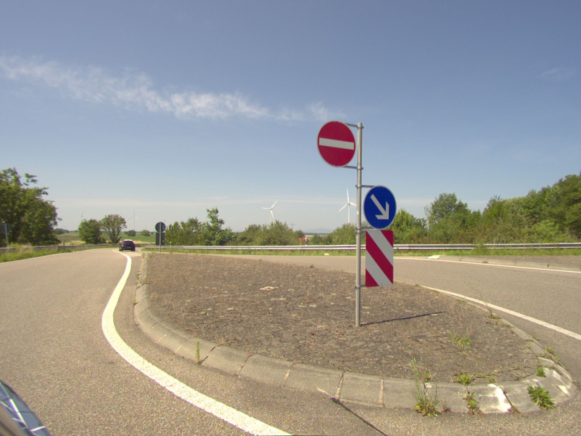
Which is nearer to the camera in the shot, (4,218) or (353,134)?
(353,134)

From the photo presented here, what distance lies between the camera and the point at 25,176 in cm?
3637

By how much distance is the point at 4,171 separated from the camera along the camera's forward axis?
3680 centimetres

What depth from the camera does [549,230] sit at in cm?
2357

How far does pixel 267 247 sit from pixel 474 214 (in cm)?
5079

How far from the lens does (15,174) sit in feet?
123

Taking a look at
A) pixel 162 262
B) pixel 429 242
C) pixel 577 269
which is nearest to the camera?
pixel 577 269

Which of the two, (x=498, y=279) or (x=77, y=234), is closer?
(x=498, y=279)

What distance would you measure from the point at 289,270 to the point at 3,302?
6493 millimetres

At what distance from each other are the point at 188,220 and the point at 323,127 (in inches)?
2244

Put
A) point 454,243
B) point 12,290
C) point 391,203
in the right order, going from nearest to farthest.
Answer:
point 391,203, point 12,290, point 454,243

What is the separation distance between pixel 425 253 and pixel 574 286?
47.8 feet

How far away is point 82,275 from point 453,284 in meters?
11.1

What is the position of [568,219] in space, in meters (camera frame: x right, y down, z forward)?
(24.61, 0.10, 31.67)

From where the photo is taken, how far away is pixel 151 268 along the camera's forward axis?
12477 mm

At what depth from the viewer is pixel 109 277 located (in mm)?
11349

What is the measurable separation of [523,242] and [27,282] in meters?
25.1

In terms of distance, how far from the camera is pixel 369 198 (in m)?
4.85

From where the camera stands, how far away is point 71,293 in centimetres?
851

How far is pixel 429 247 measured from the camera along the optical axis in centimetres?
2173

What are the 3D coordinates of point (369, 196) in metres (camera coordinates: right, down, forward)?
(1.07, -0.29, 4.85)

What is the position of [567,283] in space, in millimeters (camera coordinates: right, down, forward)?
(6564, 1516, 8491)

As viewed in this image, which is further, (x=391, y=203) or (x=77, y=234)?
(x=77, y=234)
